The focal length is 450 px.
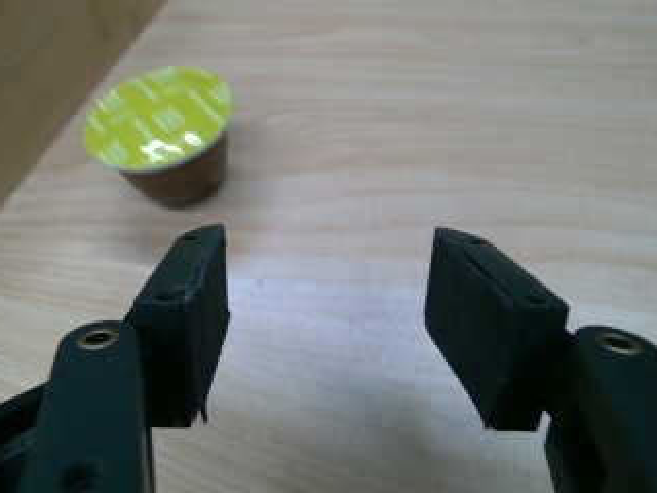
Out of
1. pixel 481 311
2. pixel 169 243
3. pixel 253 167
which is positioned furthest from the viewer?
pixel 253 167

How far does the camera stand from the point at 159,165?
0.14m

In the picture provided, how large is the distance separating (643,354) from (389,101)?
0.518 ft

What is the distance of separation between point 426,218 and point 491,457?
0.260ft

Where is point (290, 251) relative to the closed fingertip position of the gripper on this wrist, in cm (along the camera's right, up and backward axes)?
(-1.3, 0.7, -4.6)

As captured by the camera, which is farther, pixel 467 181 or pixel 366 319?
pixel 467 181

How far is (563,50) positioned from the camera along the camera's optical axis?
0.22 metres

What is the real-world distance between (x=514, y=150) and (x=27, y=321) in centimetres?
19.2

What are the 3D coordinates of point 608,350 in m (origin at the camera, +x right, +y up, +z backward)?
(0.040, -0.015, -0.067)

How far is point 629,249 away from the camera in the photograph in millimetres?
154

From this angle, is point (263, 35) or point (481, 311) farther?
point (263, 35)

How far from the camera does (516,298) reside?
0.07 meters

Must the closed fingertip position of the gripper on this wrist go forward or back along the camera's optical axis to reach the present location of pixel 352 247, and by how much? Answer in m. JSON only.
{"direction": "forward", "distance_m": 0.046}

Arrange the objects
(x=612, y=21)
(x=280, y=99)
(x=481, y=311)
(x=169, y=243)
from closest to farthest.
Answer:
(x=481, y=311)
(x=169, y=243)
(x=280, y=99)
(x=612, y=21)

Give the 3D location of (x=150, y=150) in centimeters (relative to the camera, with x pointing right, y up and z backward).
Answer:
(-5.8, 3.1, -14.0)

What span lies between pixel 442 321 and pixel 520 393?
2.4 cm

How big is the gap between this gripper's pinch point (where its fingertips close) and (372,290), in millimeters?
40

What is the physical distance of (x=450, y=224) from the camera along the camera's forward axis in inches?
6.41

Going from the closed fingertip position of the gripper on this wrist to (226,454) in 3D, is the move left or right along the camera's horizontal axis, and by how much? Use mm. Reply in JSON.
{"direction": "left", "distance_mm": 27}

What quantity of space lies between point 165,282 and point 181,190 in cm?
8.8

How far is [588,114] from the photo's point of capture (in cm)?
19.1

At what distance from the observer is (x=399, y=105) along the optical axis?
19.9cm

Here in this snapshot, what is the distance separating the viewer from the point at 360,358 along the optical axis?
13.6 cm

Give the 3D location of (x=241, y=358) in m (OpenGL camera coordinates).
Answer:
(-0.027, -0.035, -0.137)

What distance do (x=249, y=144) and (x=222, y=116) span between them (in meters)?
0.04

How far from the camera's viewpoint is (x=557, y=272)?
0.494 ft

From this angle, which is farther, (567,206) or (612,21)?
(612,21)
